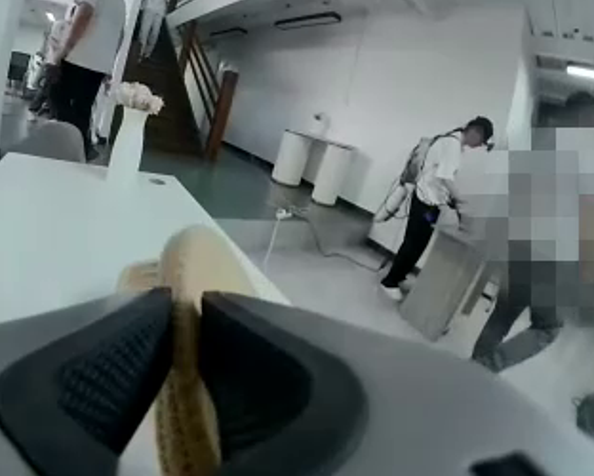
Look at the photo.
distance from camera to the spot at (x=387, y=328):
214 centimeters
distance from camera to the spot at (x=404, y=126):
301 centimeters
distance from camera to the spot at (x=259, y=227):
237 centimeters
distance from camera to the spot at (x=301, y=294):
214 centimeters
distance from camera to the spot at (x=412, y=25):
269 centimeters
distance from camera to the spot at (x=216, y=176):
310 centimeters
